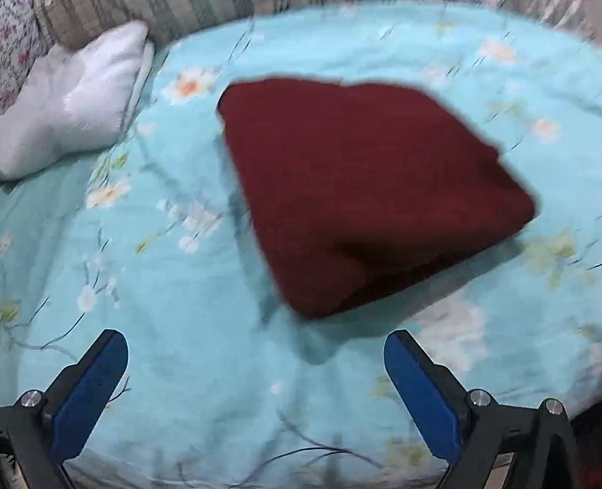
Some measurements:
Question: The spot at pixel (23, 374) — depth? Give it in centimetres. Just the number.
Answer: 17.7

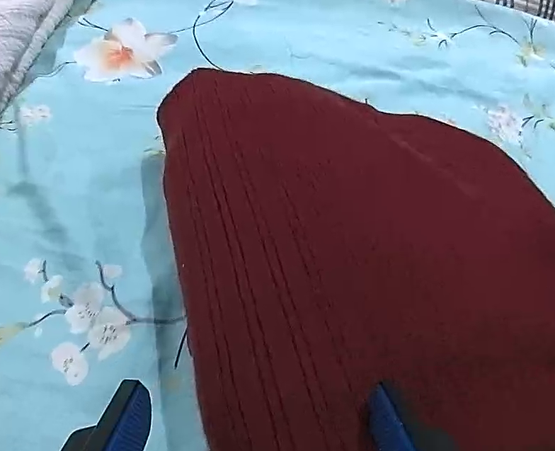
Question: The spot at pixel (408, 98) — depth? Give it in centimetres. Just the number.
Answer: 39.5

